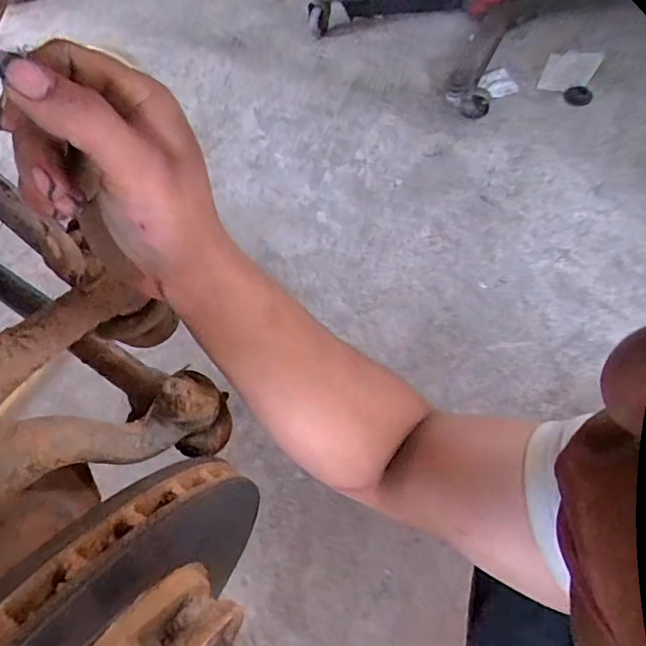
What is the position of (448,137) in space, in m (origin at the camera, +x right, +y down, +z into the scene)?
(0.291, -0.430, 1.164)

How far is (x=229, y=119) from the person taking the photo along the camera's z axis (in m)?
1.275

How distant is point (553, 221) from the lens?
40.28 inches

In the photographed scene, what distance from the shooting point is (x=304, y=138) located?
1.238m

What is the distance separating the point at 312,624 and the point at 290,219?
0.732 meters

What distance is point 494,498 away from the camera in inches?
11.56

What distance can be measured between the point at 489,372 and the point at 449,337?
0.089m

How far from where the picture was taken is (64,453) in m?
0.239

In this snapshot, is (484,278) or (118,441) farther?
(484,278)

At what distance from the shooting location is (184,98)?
1.271 metres

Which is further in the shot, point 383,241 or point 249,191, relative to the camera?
point 249,191

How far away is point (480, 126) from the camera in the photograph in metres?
1.187

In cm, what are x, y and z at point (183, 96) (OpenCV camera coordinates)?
(-35.5, -57.6, 128.1)

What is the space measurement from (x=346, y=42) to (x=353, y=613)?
1.406 m

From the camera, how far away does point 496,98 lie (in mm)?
1220

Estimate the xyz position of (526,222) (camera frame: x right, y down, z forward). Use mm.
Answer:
(414, -204, 1023)

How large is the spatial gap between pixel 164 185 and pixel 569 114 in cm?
125.1

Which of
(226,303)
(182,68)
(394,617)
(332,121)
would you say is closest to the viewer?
(226,303)

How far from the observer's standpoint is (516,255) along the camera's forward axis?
96.9 cm

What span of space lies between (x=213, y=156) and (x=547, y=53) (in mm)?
892

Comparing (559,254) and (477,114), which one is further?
(477,114)

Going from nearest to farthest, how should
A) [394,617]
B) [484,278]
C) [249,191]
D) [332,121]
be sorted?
[394,617] < [484,278] < [249,191] < [332,121]

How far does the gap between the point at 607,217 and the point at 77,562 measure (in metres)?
1.104
